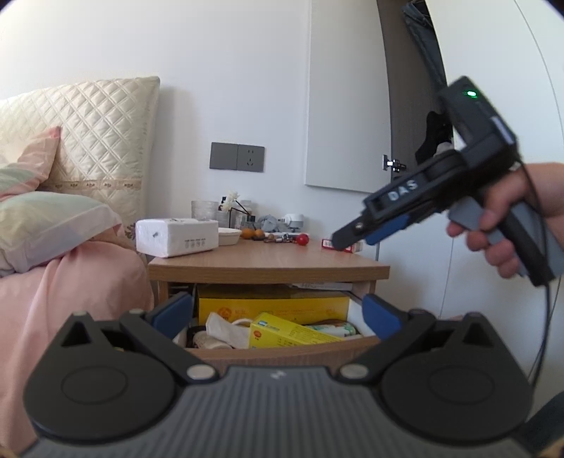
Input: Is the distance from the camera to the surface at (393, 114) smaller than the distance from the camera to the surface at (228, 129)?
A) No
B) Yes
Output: A
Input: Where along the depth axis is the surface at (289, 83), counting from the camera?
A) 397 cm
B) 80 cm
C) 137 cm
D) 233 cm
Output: B
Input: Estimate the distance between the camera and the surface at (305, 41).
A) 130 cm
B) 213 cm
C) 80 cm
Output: C
